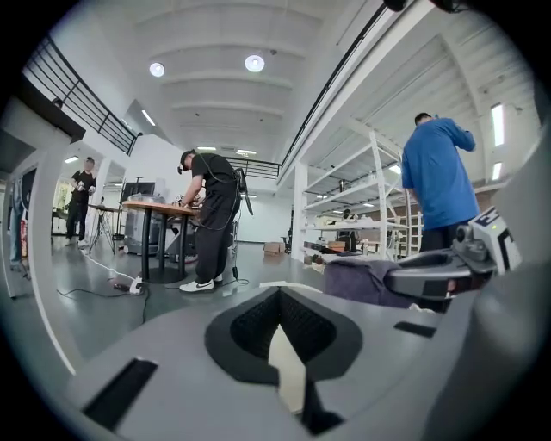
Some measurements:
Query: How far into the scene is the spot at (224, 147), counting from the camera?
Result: approximately 7.02 m
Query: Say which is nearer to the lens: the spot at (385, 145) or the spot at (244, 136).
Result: the spot at (385, 145)
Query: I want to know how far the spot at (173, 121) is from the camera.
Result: approximately 4.37 m
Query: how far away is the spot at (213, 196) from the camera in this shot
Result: approximately 1.11 m
